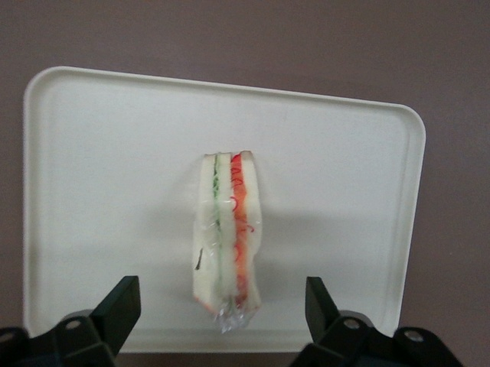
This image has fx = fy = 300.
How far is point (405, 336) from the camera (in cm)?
9.7
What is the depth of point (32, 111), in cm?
26.3
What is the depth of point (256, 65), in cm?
28.7
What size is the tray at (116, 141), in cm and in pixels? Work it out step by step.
Physical span ≈ 39.2 cm
Opposite edges: (24, 201), (409, 243)
Span in the image = √((409 - 24)² + (243 - 201)²) = 387 px
